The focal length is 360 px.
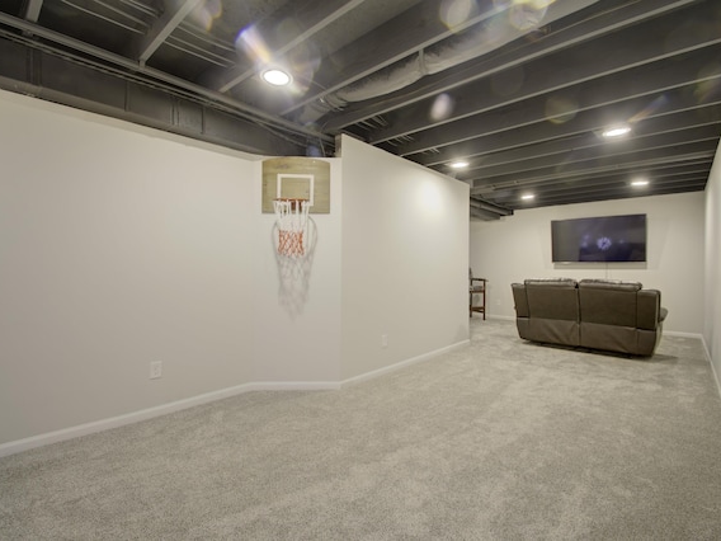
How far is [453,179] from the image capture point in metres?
5.03

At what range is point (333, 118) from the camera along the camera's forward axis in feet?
11.4

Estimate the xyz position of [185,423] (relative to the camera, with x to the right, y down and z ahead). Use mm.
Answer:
(-1290, 1132, 2674)

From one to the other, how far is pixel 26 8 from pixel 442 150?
3.77m

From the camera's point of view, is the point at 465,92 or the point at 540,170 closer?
the point at 465,92

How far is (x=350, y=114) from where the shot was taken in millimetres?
3301

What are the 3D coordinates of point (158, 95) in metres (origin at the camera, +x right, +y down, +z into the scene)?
(-1.59, -1.37, 2.84)

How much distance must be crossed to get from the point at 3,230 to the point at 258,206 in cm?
172

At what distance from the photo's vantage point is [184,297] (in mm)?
2998

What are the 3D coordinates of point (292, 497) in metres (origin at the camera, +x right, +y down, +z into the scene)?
(-0.34, 1.13, 1.80)

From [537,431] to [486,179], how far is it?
4104 millimetres

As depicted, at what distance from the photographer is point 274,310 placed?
11.2 feet

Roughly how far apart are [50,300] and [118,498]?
1403 mm

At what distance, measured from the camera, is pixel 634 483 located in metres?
1.87

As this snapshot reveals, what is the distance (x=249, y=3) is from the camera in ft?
6.90

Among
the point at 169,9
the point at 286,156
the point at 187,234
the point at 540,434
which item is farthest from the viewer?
the point at 286,156

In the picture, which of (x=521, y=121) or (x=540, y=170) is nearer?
(x=521, y=121)

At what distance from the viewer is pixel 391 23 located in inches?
87.7

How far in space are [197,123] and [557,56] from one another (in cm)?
288

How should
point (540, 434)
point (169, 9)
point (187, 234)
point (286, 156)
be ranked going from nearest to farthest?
point (169, 9) < point (540, 434) < point (187, 234) < point (286, 156)

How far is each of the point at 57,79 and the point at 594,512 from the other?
3990mm

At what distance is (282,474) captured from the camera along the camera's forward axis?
200 cm
